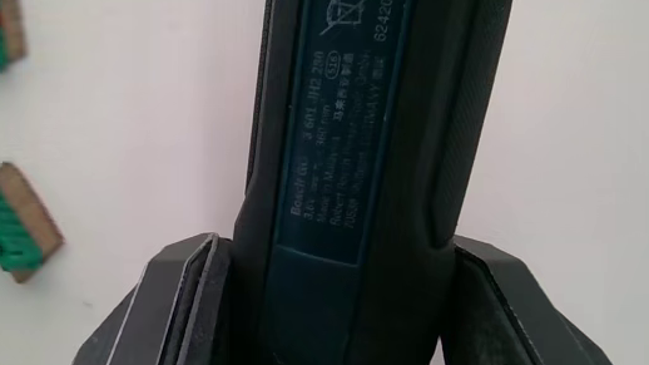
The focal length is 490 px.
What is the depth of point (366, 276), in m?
0.07
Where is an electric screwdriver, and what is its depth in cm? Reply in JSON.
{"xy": [387, 13], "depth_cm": 6.0}
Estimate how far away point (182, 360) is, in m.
0.06
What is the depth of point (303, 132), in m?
0.07
